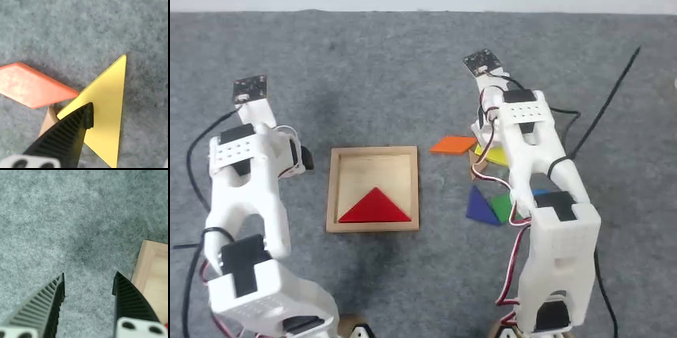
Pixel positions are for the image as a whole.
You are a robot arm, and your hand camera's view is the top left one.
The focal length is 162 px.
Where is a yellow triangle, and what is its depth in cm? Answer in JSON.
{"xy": [103, 107], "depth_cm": 12.8}
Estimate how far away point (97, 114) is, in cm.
12.9
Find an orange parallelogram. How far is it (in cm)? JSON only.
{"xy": [27, 89], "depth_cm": 12.0}
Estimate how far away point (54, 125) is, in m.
0.096
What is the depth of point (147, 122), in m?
0.139
